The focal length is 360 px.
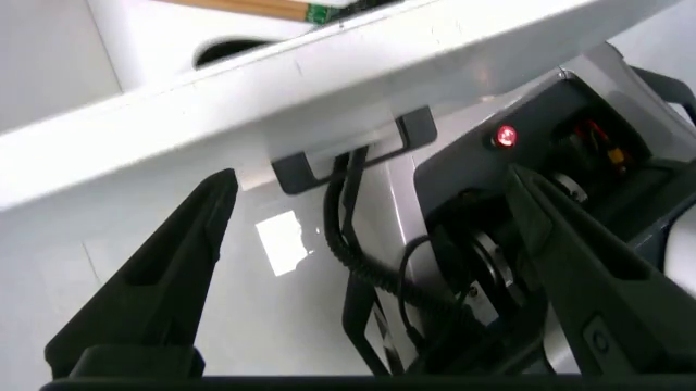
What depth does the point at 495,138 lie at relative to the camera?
40.9 cm

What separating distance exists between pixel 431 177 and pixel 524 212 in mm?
299

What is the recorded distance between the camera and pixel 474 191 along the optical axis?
421 mm

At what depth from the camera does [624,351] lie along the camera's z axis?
7.4cm

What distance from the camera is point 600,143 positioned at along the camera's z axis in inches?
17.43

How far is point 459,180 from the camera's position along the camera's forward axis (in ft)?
1.364

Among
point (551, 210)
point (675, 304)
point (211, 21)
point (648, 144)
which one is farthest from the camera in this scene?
point (648, 144)

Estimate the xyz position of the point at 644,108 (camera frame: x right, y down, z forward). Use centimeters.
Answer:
(35.8, -11.2, 41.9)

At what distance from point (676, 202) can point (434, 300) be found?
0.227 metres

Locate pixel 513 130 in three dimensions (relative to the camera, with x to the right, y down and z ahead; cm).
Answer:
(19.7, -8.3, 41.2)

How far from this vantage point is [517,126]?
1.376ft

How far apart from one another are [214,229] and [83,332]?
0.137 feet

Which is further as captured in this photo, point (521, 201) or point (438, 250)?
point (438, 250)

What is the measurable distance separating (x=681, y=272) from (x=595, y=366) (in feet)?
0.656

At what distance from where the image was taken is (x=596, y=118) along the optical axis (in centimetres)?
43.6

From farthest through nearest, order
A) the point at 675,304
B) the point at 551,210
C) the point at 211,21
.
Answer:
the point at 211,21
the point at 551,210
the point at 675,304

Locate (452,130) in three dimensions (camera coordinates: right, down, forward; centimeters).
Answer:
(12.6, -8.3, 41.3)

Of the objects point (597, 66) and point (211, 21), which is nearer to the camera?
point (211, 21)

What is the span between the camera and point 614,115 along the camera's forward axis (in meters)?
0.423

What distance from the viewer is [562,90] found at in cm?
42.3

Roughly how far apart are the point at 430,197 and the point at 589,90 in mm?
238

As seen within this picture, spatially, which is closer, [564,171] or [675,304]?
[675,304]

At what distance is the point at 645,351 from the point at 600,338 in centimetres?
1.3
